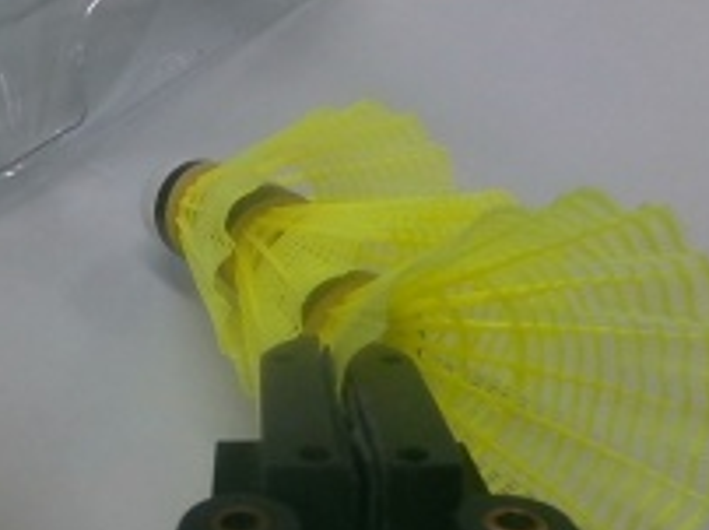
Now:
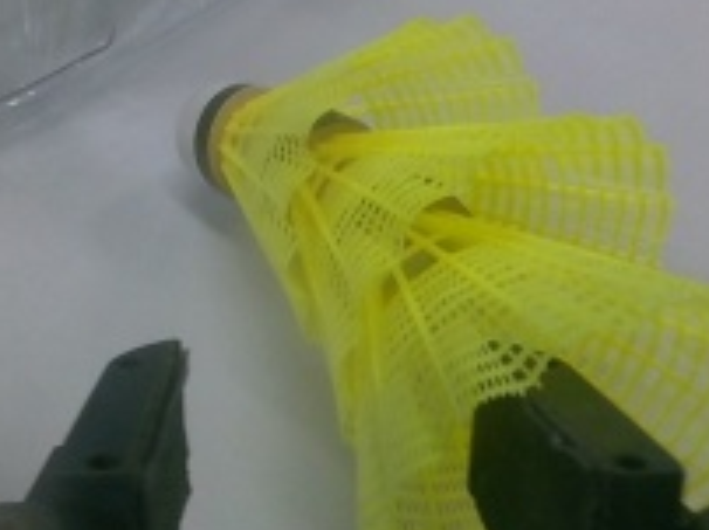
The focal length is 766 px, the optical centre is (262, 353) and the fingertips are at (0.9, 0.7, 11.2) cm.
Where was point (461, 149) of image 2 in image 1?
[353, 230]
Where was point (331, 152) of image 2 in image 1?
[266, 225]
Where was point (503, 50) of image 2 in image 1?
[408, 124]
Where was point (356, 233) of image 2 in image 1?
[272, 306]
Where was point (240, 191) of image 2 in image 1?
[191, 260]
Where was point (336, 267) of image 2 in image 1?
[259, 334]
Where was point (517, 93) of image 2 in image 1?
[430, 157]
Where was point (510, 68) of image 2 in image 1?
[418, 138]
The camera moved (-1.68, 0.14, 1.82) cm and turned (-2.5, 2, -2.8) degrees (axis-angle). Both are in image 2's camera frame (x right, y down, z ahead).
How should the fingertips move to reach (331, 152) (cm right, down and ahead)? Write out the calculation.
Same point in image 1: (266, 225)
Lens distortion: small
With the camera's turn undone = (266, 225) rotated by (2.5, -2, 2.8) degrees = (246, 190)
Disparity in x = 246 - 331 = -85 px
Pixels from centre = 246 - 262 = -16 px
Depth = (focal length * move right - pixels from centre * move ahead) / disparity = (766 * (-1.68) - (-16) * 1.82) / (-85) = (-1286.88 - (-29.12)) / (-85) = -1257.76 / (-85) = 14.8 cm
Right of the camera = (x - centre x) * depth / focal length = (331 - 262) * 14.8 / 766 = 1.3 cm
Down from the camera = (y - centre y) * depth / focal length = (152 - 353) * 14.8 / 766 = -3.9 cm
From the fingertips = (right, down, depth) - fingertips = (1.3, -3.9, 14.8) - (0.9, 0.7, 11.2) = (0.4, -4.6, 3.6) cm
Between the fingers? no
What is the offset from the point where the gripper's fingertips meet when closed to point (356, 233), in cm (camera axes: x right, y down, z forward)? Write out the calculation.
Same point in image 1: (272, 306)
Lens distortion: small
With the camera's turn undone = (272, 306) rotated by (2.5, -2, 2.8) degrees = (248, 272)
Disparity in x = 248 - 356 = -108 px
Pixels from centre = 248 - 262 = -14 px
Depth = (focal length * move right - pixels from centre * move ahead) / disparity = (766 * (-1.68) - (-14) * 1.82) / (-108) = (-1286.88 - (-25.48)) / (-108) = -1261.4 / (-108) = 11.7 cm
Right of the camera = (x - centre x) * depth / focal length = (356 - 262) * 11.7 / 766 = 1.4 cm
Down from the camera = (y - centre y) * depth / focal length = (233 - 353) * 11.7 / 766 = -1.8 cm
From the fingertips = (right, down, depth) - fingertips = (1.4, -1.8, 11.7) - (0.9, 0.7, 11.2) = (0.5, -2.5, 0.5) cm
Between the fingers? no
